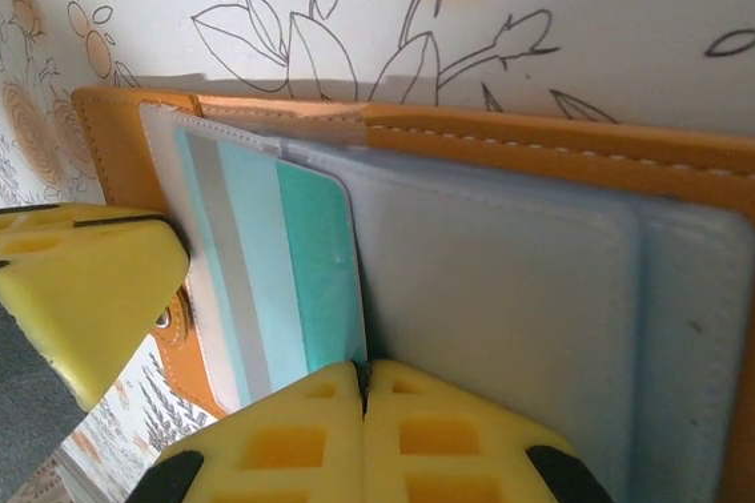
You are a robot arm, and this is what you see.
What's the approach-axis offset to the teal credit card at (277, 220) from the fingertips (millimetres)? 13 millimetres
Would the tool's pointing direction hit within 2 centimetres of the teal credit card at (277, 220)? No
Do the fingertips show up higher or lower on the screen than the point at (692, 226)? Lower
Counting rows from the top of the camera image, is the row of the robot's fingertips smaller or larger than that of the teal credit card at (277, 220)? Larger
